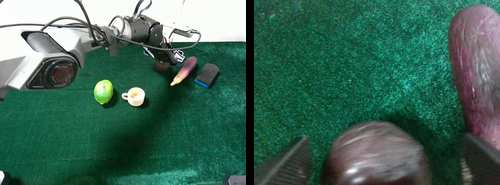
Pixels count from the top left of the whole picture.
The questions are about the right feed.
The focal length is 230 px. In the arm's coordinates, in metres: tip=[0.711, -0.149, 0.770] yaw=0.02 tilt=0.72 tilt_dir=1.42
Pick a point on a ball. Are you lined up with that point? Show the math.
Ball: at (377, 148)
Spot straight below the gripper: (385, 150)
Error right in the picture ~ -0.005 m
Error up in the picture ~ 0.000 m
Picture right, in the arm's axes = (cos(yaw), sin(yaw)) = (cos(0.02), sin(0.02)) = (1.000, 0.020)
Picture up, in the arm's axes = (-sin(yaw), cos(yaw)) = (-0.020, 1.000)
Move = error right * picture right + error up * picture up = -0.005 * (1.000, 0.020) + 0.000 * (-0.020, 1.000) = (-0.005, 0.000) m
Target = tip + move = (0.711, -0.149) + (-0.005, 0.000) = (0.706, -0.149) m
Distance to move = sqrt((-0.005)**2 + 0.000**2) = 0.005 m
Lined up (within 0.02 m)? 0.005 < 0.02, so yes
